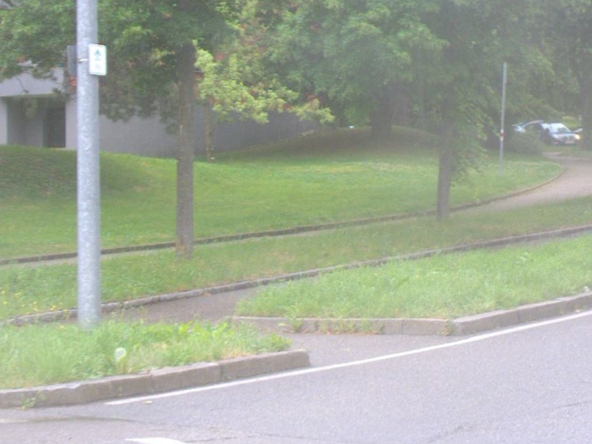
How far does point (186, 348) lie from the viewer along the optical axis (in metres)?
17.6

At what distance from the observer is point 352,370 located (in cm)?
1871

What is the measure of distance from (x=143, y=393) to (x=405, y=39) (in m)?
22.2

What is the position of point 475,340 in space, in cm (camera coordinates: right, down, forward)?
(167, 110, 2157)

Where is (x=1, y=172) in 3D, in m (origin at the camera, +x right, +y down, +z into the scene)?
(-6.16, -1.02, 48.20)

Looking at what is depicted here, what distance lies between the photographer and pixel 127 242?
38.2 meters

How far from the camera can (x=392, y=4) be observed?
1495 inches

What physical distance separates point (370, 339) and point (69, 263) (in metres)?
13.7

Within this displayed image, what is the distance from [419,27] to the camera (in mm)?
39558

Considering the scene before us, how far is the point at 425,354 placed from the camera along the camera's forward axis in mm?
19993

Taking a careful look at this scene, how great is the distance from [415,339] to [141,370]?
5507 mm

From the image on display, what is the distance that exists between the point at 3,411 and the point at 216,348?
262 centimetres

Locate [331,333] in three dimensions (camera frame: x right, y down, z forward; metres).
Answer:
(0.35, 1.10, 22.96)

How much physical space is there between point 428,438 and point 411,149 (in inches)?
2295

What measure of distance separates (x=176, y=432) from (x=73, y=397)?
180 centimetres

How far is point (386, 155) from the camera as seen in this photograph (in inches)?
2795

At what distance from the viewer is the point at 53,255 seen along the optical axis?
3595 cm

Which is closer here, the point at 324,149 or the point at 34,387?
the point at 34,387

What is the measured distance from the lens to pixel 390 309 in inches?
892
